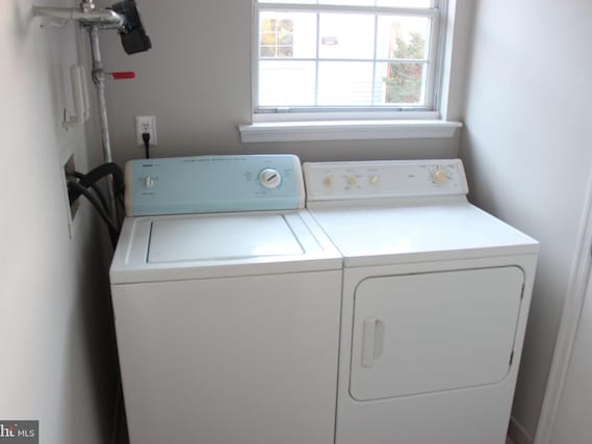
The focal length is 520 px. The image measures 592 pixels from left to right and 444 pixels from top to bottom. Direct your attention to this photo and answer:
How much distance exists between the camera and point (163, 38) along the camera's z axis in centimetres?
196

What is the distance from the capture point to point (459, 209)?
2.01 meters

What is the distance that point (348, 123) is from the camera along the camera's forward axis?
7.26 ft

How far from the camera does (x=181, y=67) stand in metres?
2.01

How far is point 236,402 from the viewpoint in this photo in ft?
5.22

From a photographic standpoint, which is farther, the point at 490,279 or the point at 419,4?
the point at 419,4

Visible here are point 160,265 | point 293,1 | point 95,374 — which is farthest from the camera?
point 293,1

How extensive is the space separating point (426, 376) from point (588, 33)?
1179 mm

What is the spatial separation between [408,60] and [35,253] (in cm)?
176

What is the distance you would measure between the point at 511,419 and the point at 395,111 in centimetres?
136

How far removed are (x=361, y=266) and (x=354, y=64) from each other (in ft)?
3.61

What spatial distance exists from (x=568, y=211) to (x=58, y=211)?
5.03 ft

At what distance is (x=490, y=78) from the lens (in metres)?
2.07

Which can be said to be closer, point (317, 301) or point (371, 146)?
point (317, 301)

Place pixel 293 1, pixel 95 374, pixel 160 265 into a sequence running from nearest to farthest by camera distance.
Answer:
1. pixel 160 265
2. pixel 95 374
3. pixel 293 1

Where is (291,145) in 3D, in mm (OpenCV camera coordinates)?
(-17, -323, 2186)

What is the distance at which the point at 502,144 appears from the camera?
79.7 inches

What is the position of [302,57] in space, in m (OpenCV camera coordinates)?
(0.03, -0.70, 2.20)

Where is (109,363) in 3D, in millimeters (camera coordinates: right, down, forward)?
(-739, 561, 2072)

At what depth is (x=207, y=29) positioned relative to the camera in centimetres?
198

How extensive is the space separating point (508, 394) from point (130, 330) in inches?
50.6

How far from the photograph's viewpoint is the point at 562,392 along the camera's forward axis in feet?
5.70
